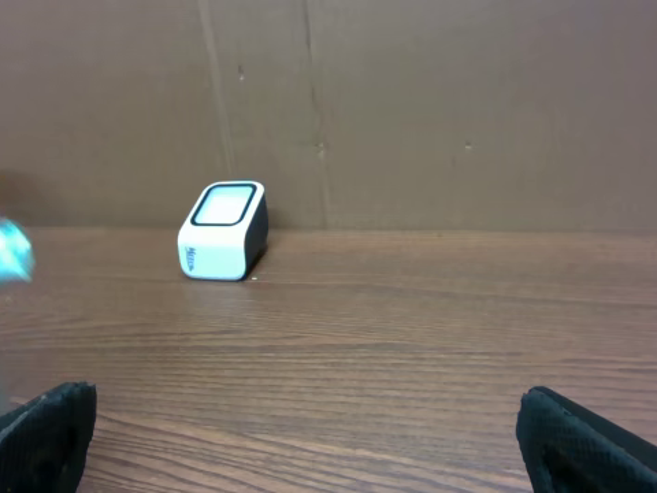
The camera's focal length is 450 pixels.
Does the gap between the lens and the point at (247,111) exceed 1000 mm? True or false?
False.
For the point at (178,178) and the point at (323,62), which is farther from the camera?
The point at (178,178).
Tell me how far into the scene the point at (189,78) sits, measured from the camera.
607 mm.
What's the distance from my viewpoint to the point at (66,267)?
610 mm.
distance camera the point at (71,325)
475 mm.
